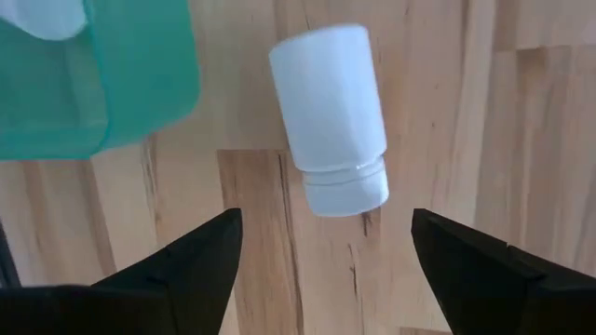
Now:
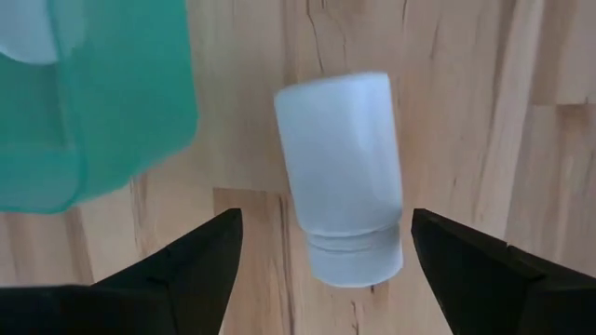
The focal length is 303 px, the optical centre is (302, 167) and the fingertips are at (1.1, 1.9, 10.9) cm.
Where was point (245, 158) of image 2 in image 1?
[245, 120]
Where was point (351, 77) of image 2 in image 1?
[334, 28]
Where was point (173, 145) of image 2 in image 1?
[179, 108]
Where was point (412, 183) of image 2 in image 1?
[394, 129]
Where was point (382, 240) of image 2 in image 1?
[369, 170]
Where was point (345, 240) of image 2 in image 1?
[336, 173]
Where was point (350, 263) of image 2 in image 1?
[342, 193]
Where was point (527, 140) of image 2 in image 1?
[493, 83]
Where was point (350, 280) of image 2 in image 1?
[344, 209]
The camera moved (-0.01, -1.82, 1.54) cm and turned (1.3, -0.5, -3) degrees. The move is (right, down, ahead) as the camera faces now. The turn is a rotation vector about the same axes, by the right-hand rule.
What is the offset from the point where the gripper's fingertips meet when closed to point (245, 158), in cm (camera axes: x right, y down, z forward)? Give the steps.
In image 1: (245, 120)
Lens distortion: small
Corrected for the turn = (245, 120) rotated by (-1.3, 0.5, 3) degrees = (250, 124)
Shift in y = 124 - 158 = -34 px
Pixels from centre = 124 - 167 = -43 px
Depth = (focal length * move down - pixels from centre * move ahead) / shift = (303 * (-1.82) - (-43) * 1.54) / (-34) = (-551.46 - (-66.22)) / (-34) = -485.24 / (-34) = 14.3 cm
Right of the camera = (x - centre x) * depth / focal length = (245 - 302) * 14.3 / 303 = -2.7 cm
Down from the camera = (y - centre y) * depth / focal length = (158 - 167) * 14.3 / 303 = -0.4 cm
Offset = (right, down, depth) - fingertips = (-2.7, -0.4, 14.3) - (1.1, 1.9, 10.9) = (-3.8, -2.3, 3.4) cm
Between the fingers? no
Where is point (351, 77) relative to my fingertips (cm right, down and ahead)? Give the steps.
In image 1: (334, 28)
Lens distortion: small
Corrected for the turn = (334, 28) rotated by (-1.3, 0.5, 3) degrees = (343, 38)
Shift in y = 38 - 77 = -39 px
Pixels from centre = 38 - 167 = -129 px
Depth = (focal length * move down - pixels from centre * move ahead) / shift = (303 * (-1.82) - (-129) * 1.54) / (-39) = (-551.46 - (-198.66)) / (-39) = -352.8 / (-39) = 9.0 cm
Right of the camera = (x - centre x) * depth / focal length = (351 - 302) * 9.0 / 303 = 1.5 cm
Down from the camera = (y - centre y) * depth / focal length = (77 - 167) * 9.0 / 303 = -2.7 cm
Offset = (right, down, depth) - fingertips = (1.5, -2.7, 9.0) - (1.1, 1.9, 10.9) = (0.4, -4.6, -1.9) cm
Between the fingers? no
